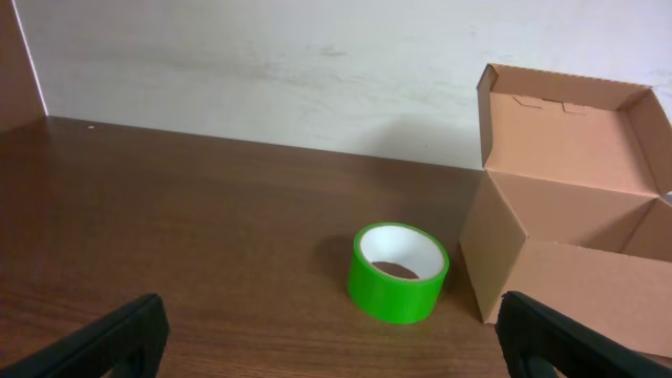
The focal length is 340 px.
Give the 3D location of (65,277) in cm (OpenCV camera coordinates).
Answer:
(-25.1, 8.1, 31.2)

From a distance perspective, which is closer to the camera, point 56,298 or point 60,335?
point 60,335

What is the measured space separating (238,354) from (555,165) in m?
0.387

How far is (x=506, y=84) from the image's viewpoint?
0.437m

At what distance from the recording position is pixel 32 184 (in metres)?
0.437

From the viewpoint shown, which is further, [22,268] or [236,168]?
[236,168]

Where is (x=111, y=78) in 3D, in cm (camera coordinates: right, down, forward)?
(-39.7, -19.7, 59.5)

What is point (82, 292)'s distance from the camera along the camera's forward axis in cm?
30.0

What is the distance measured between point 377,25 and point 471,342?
45.4 centimetres

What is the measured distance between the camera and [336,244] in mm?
401

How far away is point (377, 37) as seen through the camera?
53.4 cm

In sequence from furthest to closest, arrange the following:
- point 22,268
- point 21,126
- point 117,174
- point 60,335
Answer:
point 21,126 > point 117,174 > point 22,268 > point 60,335

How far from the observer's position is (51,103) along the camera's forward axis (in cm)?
62.6

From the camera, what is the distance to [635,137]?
41.5 cm

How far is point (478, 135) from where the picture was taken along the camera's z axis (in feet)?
1.981

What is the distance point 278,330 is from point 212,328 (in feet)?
0.180

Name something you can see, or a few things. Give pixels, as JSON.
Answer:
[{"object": "green tape roll", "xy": [399, 270]}]

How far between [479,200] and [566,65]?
1.062ft
